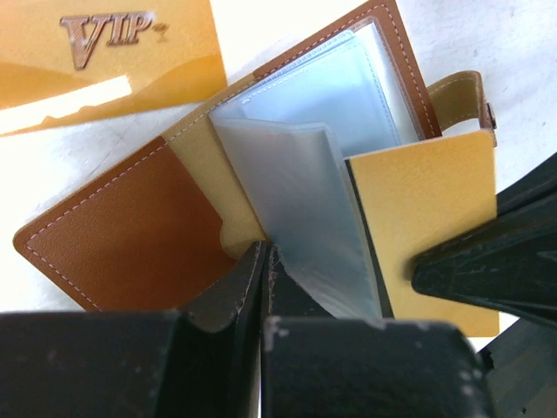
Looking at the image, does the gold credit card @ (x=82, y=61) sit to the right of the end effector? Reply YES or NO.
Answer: NO.
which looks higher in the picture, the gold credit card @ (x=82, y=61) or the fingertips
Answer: The gold credit card @ (x=82, y=61).
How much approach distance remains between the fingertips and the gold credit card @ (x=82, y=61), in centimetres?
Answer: Roughly 2.7 cm.
